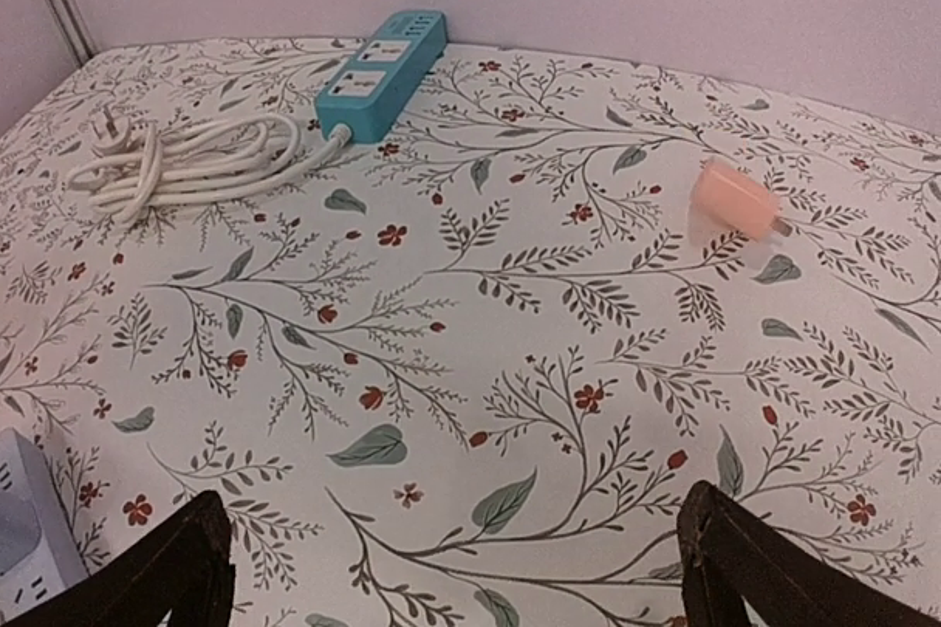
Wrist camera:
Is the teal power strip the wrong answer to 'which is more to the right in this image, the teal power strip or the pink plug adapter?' yes
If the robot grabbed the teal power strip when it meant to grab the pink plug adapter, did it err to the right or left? left
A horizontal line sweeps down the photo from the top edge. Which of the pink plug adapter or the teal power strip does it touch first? the teal power strip
